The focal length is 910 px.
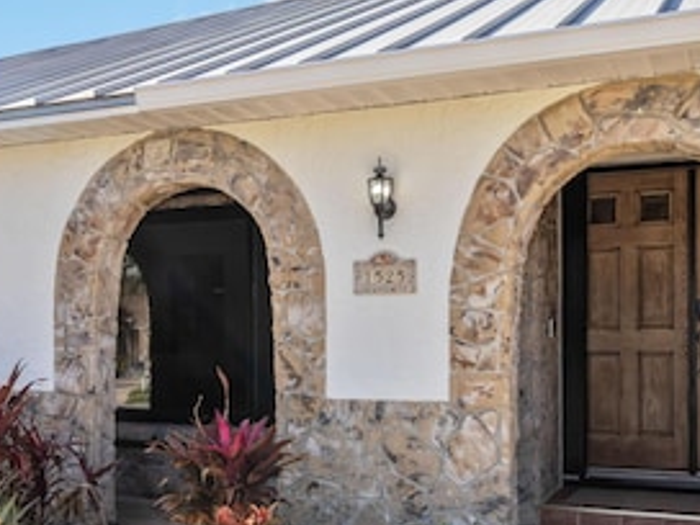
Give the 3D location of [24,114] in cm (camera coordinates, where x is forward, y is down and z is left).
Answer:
(639, -107, 234)

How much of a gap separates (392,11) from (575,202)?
7.20 ft

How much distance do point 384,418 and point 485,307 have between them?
3.16ft

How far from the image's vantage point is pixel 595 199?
814cm

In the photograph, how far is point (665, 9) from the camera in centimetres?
524

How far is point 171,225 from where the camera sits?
8709 mm

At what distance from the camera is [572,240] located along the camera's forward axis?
8086mm

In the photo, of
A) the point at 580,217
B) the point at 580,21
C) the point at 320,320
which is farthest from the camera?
the point at 580,217

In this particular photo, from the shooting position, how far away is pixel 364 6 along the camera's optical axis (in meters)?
8.48

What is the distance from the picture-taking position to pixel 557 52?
16.7 feet

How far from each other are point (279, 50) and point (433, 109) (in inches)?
48.7

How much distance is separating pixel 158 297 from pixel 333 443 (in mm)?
3302

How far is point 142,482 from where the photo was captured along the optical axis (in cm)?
821

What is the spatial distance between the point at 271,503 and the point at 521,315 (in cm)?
224

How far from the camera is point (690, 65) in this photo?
213 inches

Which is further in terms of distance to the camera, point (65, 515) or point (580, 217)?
point (580, 217)

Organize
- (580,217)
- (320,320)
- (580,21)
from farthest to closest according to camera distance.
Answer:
(580,217) > (320,320) > (580,21)

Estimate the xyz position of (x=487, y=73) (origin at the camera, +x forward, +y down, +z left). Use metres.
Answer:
(5.39, -1.04, -0.73)

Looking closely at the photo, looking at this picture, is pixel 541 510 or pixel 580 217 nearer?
pixel 541 510

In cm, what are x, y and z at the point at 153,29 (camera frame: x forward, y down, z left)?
(1131, -286, 246)

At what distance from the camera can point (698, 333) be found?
7.91m

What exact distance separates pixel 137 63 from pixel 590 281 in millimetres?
4286

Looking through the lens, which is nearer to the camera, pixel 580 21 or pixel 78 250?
pixel 580 21
